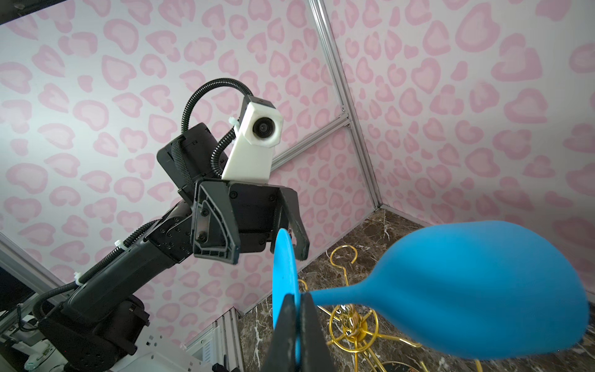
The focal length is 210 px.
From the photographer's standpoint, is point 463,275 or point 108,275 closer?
point 463,275

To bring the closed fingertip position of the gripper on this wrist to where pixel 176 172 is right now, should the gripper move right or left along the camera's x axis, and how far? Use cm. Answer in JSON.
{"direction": "left", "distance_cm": 14.9}

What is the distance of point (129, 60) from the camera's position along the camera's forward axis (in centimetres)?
54.1

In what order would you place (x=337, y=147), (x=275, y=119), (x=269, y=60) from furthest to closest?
(x=337, y=147)
(x=269, y=60)
(x=275, y=119)

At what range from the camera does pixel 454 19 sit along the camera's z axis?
16.05 inches

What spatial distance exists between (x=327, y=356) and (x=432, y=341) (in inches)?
3.51

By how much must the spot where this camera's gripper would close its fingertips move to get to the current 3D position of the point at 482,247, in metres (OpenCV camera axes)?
(0.110, -0.018, 0.028)

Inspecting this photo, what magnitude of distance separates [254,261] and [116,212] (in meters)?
0.458

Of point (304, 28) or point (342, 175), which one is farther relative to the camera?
point (342, 175)

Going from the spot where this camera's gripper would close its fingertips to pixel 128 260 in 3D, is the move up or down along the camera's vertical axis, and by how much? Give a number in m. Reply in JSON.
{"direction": "down", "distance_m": 0.042}

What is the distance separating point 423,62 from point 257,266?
795 mm

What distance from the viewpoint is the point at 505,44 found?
14.40 inches

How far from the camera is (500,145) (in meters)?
0.442

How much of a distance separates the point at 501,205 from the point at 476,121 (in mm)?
207

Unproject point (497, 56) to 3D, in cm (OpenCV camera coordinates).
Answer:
(37.0, -22.5, 38.1)

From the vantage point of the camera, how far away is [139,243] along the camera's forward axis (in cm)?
27.9

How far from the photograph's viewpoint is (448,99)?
1.595 ft

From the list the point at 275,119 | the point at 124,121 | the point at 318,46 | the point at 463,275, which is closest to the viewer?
the point at 463,275

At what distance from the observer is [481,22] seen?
378 millimetres

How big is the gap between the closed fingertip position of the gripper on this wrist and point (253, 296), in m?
0.834

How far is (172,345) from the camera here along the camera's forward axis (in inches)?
16.47

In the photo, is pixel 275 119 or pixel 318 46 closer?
pixel 275 119

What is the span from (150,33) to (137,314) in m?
0.620

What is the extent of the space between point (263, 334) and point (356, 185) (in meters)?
0.625

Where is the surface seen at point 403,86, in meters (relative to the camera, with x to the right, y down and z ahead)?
(0.295, -0.259, 0.569)

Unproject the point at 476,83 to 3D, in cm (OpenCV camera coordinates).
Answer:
(37.1, -20.0, 42.7)

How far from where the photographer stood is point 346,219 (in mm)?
926
